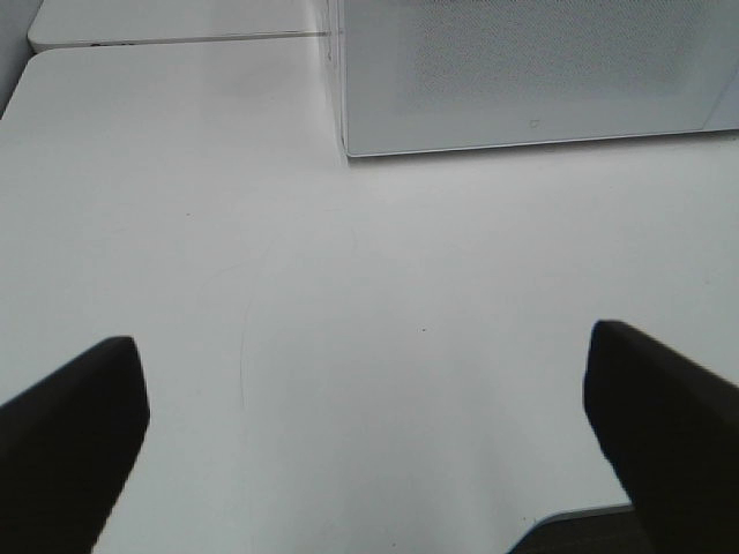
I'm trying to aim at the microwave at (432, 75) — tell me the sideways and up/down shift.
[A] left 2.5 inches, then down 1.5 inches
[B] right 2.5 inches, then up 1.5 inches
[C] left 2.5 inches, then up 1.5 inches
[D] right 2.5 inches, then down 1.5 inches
[B]
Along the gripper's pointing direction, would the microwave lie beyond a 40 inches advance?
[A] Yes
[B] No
[B]
